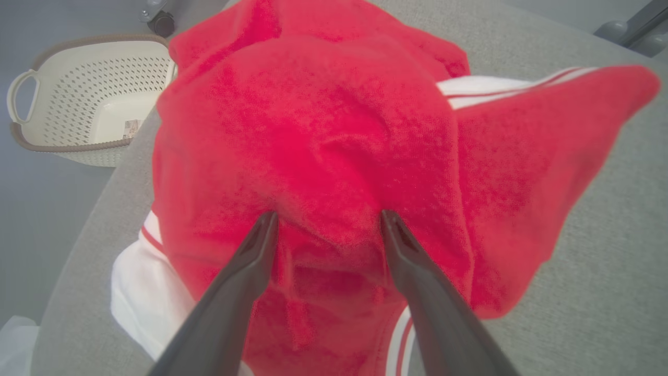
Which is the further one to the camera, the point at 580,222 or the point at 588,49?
the point at 588,49

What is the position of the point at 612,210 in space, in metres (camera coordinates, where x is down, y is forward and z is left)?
(0.009, 0.179, -0.206)

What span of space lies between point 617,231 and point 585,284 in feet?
0.169

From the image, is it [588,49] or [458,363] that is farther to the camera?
[588,49]

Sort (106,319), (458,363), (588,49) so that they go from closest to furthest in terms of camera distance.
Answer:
1. (458,363)
2. (106,319)
3. (588,49)

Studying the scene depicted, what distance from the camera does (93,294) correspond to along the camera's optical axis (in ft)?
0.505

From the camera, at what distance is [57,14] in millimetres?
619

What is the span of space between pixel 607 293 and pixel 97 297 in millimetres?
332

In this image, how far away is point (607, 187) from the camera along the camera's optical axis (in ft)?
0.606

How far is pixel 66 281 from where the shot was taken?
0.515 feet

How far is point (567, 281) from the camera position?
162 millimetres

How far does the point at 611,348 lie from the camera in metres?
0.154

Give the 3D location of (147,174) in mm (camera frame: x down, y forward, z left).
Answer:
(-17, 175, 129)

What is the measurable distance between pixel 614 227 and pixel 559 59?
0.159 meters

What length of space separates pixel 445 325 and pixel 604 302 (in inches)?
7.35

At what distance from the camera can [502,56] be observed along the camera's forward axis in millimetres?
218

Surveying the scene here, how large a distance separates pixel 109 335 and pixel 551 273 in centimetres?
28.0

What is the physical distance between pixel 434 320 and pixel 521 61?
25.8cm

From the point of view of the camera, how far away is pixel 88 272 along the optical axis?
0.158 meters

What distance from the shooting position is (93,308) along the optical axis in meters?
0.152

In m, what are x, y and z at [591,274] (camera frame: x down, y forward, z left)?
(0.051, 0.165, -0.174)

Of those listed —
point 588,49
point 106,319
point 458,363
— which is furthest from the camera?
point 588,49
